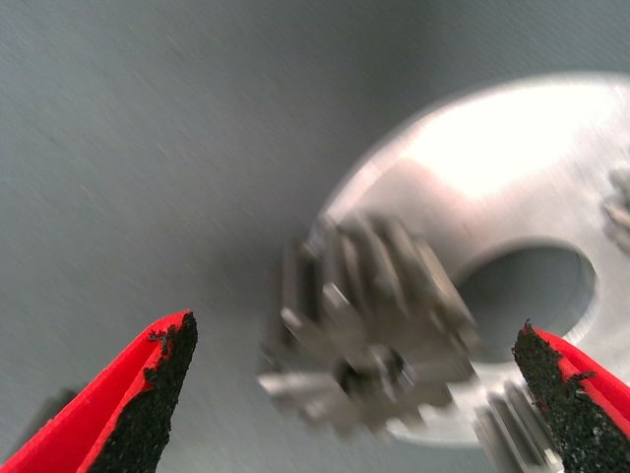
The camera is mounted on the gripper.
Need depth of the spot at pixel x=85, y=140 from the camera.
Answer:
roughly 9.5cm
What is the distance between the camera and the spot at pixel x=422, y=456?
Answer:
roughly 17.1cm
How far back from the spot at pixel x=340, y=312 is the spot at pixel x=447, y=230 along the optical axis?
Answer:
roughly 3.0cm
Straight-line distance, the spot at pixel x=447, y=230 to the spot at pixel x=309, y=353?
Answer:
roughly 5.2cm
